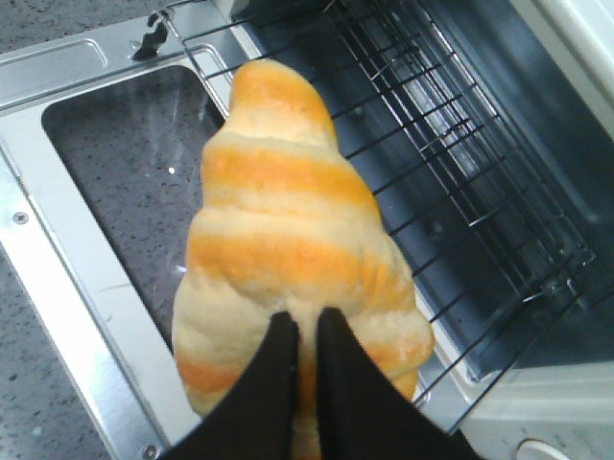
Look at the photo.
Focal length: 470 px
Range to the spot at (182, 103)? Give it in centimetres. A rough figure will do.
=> Around 30 centimetres.
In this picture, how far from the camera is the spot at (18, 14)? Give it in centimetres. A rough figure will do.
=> Its depth is about 29 centimetres.
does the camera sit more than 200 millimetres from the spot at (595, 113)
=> nope
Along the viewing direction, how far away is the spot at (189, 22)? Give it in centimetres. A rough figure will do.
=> Close to 28 centimetres.
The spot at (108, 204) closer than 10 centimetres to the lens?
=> nope
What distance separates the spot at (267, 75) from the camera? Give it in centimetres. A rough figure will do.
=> Estimated at 14 centimetres.
